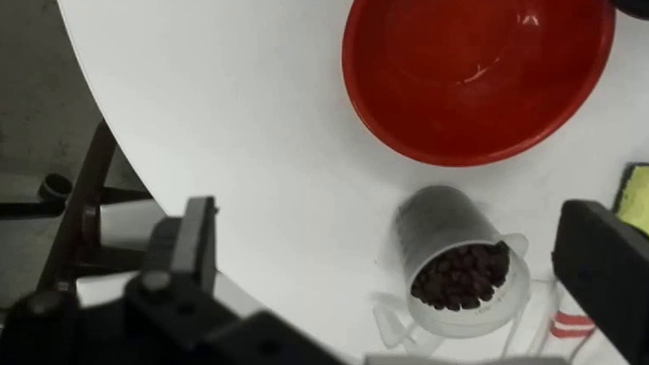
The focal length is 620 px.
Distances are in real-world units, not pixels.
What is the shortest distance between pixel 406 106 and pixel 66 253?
0.576 metres

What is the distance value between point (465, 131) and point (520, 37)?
7.4 cm

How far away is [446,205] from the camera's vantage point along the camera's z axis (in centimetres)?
46.8

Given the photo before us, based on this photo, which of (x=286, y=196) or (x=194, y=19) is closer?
(x=194, y=19)

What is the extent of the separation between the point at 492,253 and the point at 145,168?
26.0 cm

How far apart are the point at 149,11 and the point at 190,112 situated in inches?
3.10

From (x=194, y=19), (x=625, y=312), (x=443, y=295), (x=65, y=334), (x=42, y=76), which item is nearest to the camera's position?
(x=65, y=334)

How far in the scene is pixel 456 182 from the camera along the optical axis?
1.629ft

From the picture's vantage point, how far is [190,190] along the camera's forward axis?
482 mm

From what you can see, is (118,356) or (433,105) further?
(433,105)

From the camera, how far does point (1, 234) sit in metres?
1.374

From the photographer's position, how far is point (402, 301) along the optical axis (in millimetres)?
557

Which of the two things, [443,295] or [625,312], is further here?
[443,295]

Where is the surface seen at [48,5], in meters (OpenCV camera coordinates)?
(-0.523, -0.336, 1.128)

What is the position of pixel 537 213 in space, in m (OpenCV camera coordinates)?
(0.167, 0.024, 0.516)

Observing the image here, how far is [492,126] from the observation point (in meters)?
0.424

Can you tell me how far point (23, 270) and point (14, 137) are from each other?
1.150 ft

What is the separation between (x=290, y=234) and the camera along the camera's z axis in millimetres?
511

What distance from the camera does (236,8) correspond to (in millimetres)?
415

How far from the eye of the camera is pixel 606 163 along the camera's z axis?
497 mm

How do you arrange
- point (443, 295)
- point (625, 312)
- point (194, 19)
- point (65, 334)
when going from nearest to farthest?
1. point (65, 334)
2. point (625, 312)
3. point (194, 19)
4. point (443, 295)

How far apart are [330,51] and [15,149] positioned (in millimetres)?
1064

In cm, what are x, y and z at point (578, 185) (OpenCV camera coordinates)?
(19.6, 0.1, 50.5)
